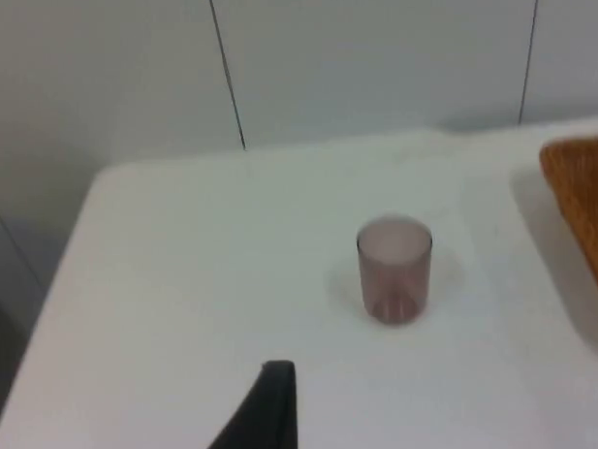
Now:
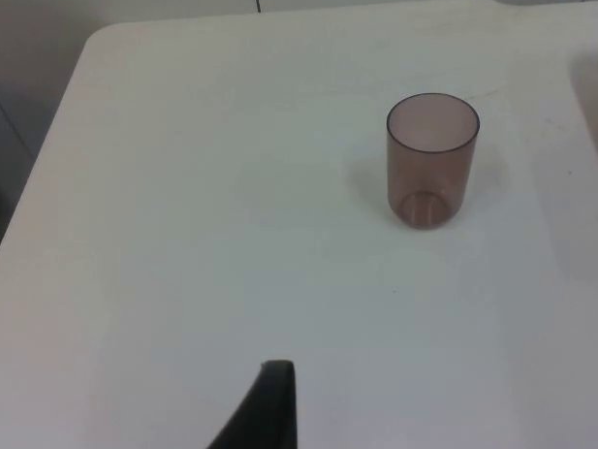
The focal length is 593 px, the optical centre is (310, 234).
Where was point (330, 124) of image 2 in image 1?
[310, 241]
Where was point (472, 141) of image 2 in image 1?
[427, 254]
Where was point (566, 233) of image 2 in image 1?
[517, 325]
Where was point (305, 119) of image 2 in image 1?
[289, 238]
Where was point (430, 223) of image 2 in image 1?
[403, 319]
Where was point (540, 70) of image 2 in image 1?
[485, 187]
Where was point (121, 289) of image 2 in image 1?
[134, 398]
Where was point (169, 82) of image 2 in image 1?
[169, 213]
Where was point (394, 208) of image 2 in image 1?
[370, 309]
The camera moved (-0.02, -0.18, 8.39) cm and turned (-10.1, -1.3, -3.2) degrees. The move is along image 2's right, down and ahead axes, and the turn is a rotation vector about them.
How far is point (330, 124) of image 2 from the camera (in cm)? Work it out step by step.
Match in image 1: (310, 241)
Lens distortion: small
Without the rotation = (310, 241) rotated by (10.1, 1.3, 3.2) degrees = (326, 136)
Disparity in y = 136 − 124 = 12 px
Pixels from centre = 136 − 234 = -98 px
Depth = (focal length × move down − pixels from centre × move ahead) ÷ disparity = (593 × (-0.18) − (-98) × 8.39) ÷ 12 = (-106.74 − (-822.22)) ÷ 12 = 715.48 ÷ 12 = 59.6 cm
